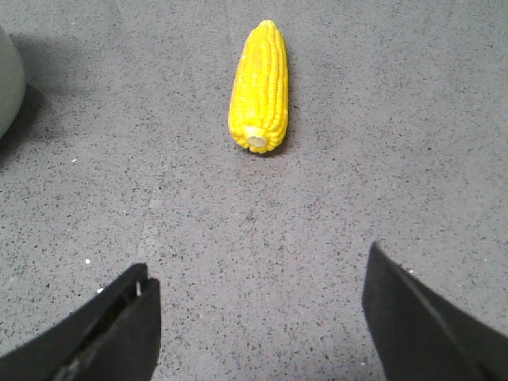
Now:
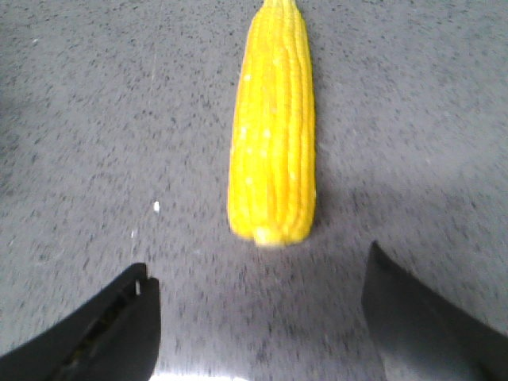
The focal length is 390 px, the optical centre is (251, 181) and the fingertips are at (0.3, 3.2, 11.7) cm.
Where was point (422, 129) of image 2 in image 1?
[363, 97]
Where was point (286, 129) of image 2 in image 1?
[268, 75]
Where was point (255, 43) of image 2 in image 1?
[250, 40]
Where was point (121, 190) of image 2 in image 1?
[155, 131]
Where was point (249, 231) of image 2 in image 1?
[242, 129]
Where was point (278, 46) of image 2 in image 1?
[263, 40]
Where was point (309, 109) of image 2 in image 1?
[284, 71]
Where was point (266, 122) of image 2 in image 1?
[255, 71]
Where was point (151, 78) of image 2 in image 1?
[179, 75]
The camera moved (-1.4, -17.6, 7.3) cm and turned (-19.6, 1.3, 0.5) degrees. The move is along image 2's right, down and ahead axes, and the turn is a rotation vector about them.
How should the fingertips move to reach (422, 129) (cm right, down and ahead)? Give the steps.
Match in image 1: (363, 97)
Lens distortion: small
Corrected for the turn = (363, 97) rotated by (19.6, -1.3, -0.5) degrees = (368, -60)
Shift in y = -60 − 129 = -189 px
Pixels from centre = -60 − 181 = -241 px
Depth = (focal length × move down − pixels from centre × move ahead) ÷ shift = (390 × (-17.6) − (-241) × 7.3) ÷ (-189) = (-6864 − (-1759.3)) ÷ (-189) = -5104.7 ÷ (-189) = 27.0 cm
Right of the camera ≈ 11.7 cm
Down from the camera ≈ -3.5 cm
Offset = (right, down, depth) − fingertips = (11.7, -3.5, 27.0) − (0.3, 3.2, 11.7) = (11.4, -6.7, 15.3) cm
Between the fingers? no
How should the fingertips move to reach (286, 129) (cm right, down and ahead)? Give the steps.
Match in image 1: (268, 75)
Lens distortion: small
Corrected for the turn = (268, 75) rotated by (19.6, -1.3, -0.5) degrees = (260, -90)
Shift in y = -90 − 129 = -219 px
Pixels from centre = -90 − 181 = -271 px
Depth = (focal length × move down − pixels from centre × move ahead) ÷ shift = (390 × (-17.6) − (-271) × 7.3) ÷ (-219) = (-6864 − (-1978.3)) ÷ (-219) = -4885.7 ÷ (-219) = 22.3 cm
Right of the camera = (x − centre x) × depth ÷ focal length = (286 − 251) × 22.3 ÷ 390 = 2.0 cm
Down from the camera = (y − centre y) × depth ÷ focal length = (129 − 181) × 22.3 ÷ 390 = -3.0 cm
Offset = (right, down, depth) − fingertips = (2.0, -3.0, 22.3) − (0.3, 3.2, 11.7) = (1.7, -6.2, 10.6) cm
Between the fingers? no
